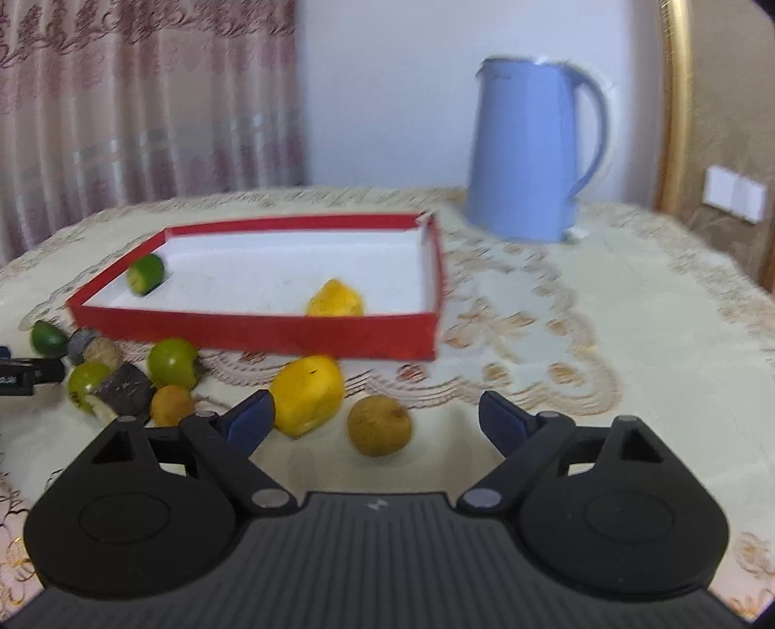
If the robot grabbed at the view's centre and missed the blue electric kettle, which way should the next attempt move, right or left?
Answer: right
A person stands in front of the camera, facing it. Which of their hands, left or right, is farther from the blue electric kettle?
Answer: right
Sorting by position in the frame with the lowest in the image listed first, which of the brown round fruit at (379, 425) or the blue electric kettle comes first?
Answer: the brown round fruit
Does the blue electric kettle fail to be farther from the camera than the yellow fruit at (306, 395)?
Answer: no
